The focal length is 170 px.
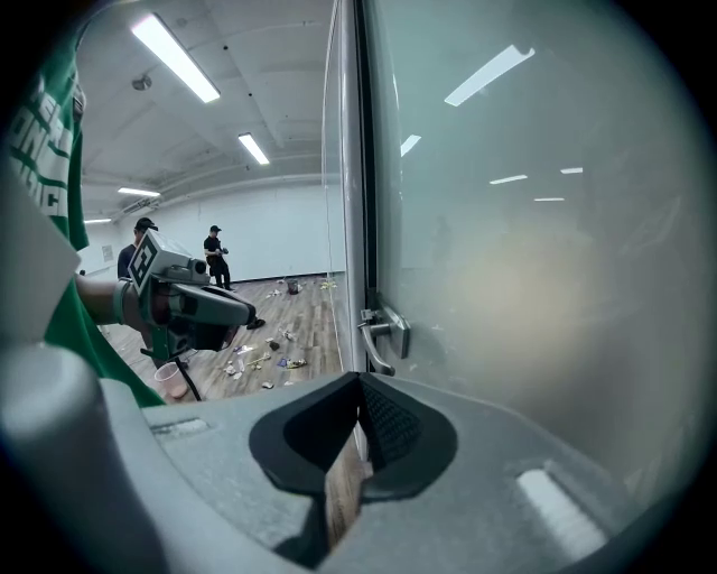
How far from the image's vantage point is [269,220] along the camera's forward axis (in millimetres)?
3833

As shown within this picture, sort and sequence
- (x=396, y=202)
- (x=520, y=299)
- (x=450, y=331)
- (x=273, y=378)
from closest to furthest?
(x=520, y=299)
(x=450, y=331)
(x=396, y=202)
(x=273, y=378)

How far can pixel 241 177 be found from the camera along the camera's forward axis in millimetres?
3232

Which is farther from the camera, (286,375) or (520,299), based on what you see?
(286,375)

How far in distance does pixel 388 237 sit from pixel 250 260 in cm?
484.9

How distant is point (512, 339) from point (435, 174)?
0.564ft

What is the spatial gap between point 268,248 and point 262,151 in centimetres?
234.6

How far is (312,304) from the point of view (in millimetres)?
2993

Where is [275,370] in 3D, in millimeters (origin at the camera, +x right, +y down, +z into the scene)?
(-842, 808, 1454)

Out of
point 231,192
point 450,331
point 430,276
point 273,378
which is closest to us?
point 450,331

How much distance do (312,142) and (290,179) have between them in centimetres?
102.8

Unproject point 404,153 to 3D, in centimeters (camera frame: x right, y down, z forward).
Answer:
(6.2, -19.4, 20.4)

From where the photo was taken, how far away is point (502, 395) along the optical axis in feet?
0.319

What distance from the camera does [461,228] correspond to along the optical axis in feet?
0.447

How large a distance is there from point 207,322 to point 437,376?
0.282 meters

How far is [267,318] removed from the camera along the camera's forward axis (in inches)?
96.96

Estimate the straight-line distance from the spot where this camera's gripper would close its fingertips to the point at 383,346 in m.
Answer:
0.311

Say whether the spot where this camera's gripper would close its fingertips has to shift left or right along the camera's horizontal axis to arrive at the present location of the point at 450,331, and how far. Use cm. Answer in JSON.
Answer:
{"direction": "right", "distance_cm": 10.0}

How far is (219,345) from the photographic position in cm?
18.7

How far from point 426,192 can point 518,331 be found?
0.553 ft

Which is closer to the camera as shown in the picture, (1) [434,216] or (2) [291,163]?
(1) [434,216]

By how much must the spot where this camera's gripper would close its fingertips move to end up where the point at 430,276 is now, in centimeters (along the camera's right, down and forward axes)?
(8.9, -6.6, 8.6)

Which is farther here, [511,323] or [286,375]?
[286,375]

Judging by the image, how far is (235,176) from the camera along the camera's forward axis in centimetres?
317.6

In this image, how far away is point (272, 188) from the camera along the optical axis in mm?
3575

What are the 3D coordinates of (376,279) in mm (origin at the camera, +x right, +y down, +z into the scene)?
(37, -19, 406)

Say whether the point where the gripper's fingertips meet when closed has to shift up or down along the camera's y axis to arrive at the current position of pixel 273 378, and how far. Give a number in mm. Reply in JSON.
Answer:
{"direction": "down", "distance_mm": 784}
